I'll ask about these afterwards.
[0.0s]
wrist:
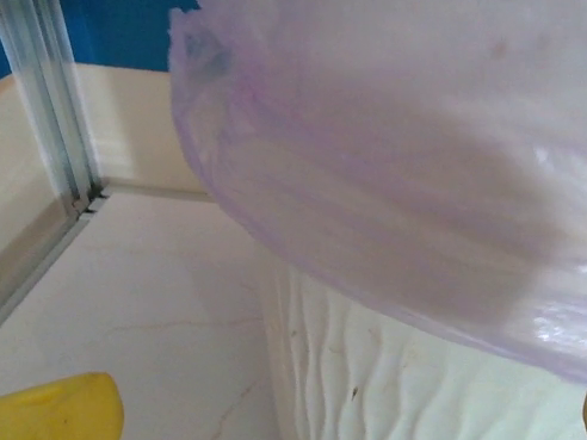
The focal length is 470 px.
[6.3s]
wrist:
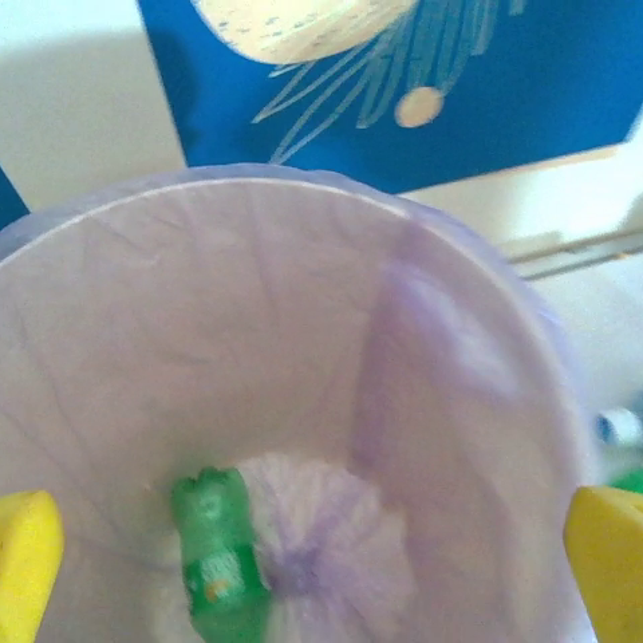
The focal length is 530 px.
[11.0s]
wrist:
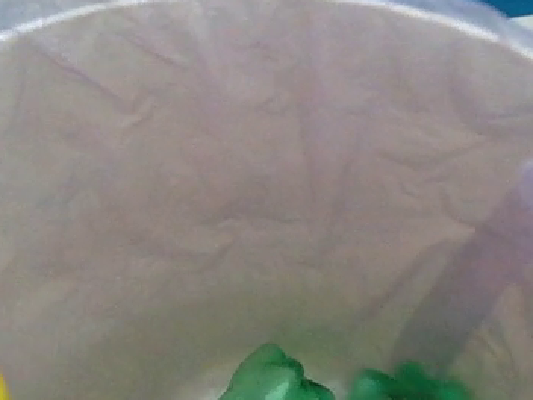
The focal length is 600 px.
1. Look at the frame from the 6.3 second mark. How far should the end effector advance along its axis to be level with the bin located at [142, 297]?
20.3 cm forward.
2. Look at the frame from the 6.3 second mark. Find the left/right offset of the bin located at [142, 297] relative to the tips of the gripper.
Around 9.4 cm to the left.
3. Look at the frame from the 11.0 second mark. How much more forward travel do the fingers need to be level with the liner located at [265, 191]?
Roughly 14.0 cm.
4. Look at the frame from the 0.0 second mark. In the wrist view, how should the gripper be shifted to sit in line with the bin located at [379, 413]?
Shift it 1.0 cm to the right and 5.8 cm down.
